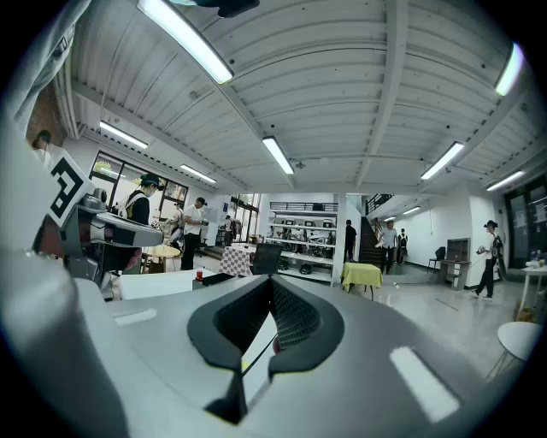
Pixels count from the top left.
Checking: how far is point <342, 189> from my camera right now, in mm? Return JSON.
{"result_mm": 3602}
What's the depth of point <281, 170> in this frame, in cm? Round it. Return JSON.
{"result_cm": 315}
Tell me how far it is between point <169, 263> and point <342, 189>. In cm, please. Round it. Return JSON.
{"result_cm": 525}
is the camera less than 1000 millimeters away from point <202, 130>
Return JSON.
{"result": false}
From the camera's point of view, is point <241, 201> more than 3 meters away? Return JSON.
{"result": true}
